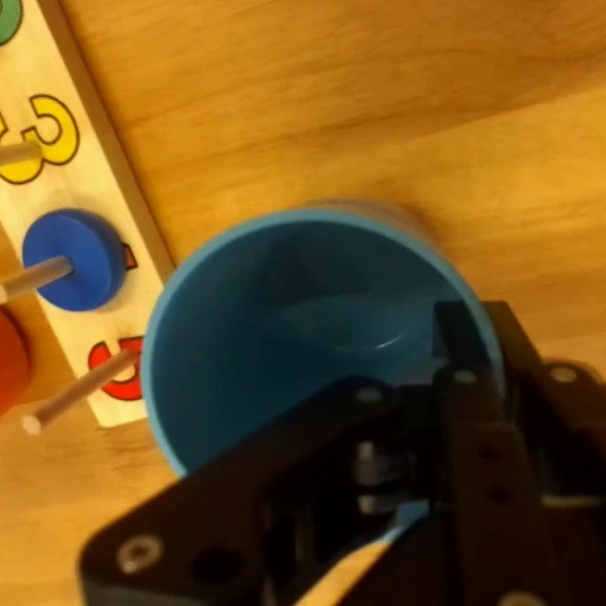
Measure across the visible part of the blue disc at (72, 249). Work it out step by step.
True span ≈ 3.7 cm
Opposite edges: (52, 211), (102, 307)
Span in the image = √((102 - 52)² + (307 - 211)²) = 108 px
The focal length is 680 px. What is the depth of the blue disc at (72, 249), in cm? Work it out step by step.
Depth = focal length · true span / span in the image = 680 · 3.7 / 108 = 23.3 cm
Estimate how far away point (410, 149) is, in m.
0.221
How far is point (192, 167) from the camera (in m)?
0.242
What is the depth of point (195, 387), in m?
0.174
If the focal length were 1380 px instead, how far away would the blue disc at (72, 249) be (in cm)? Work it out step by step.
Depth = focal length · true span / span in the image = 1380 · 3.7 / 108 = 47.3 cm
